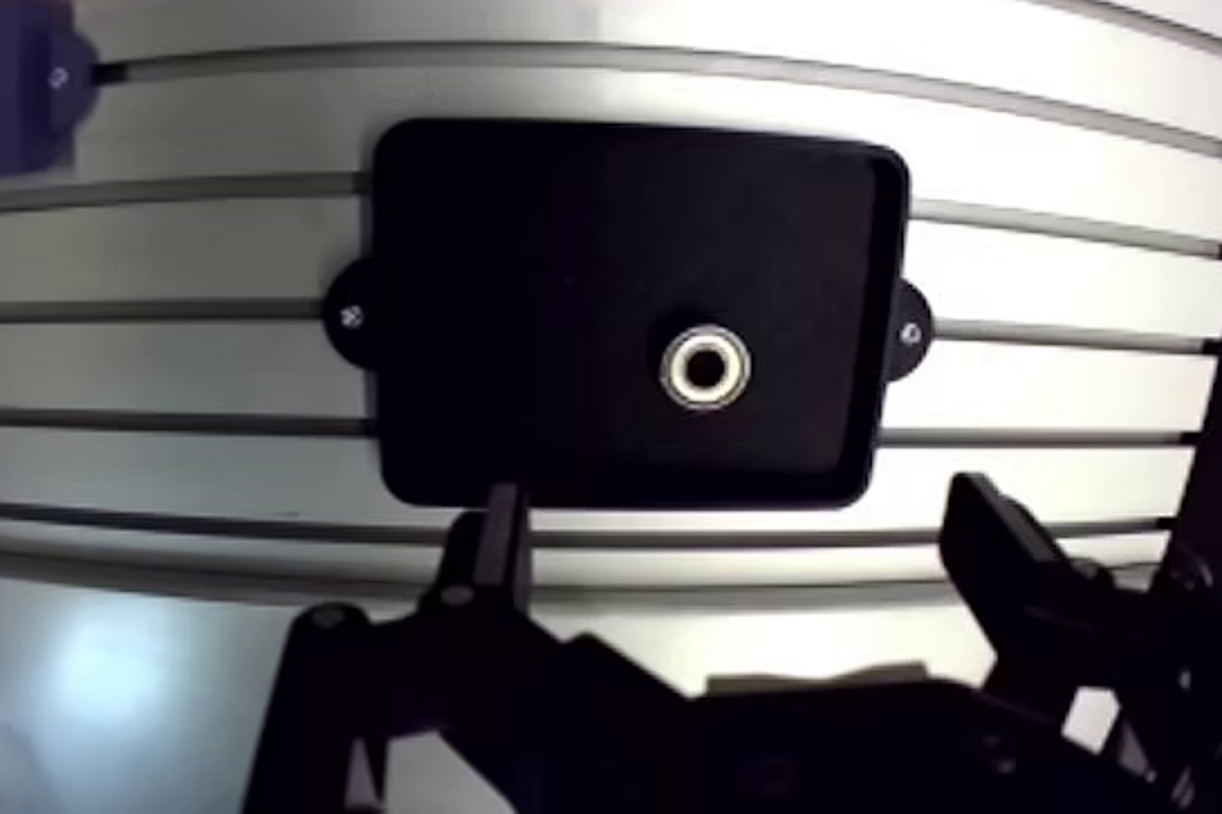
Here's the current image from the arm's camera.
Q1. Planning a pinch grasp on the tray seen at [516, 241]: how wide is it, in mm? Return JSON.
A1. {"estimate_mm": 151}

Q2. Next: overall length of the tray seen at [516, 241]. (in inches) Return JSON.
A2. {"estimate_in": 8.7}

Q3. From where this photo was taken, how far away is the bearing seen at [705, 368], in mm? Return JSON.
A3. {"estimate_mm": 335}

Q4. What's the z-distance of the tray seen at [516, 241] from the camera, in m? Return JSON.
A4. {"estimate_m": 0.318}

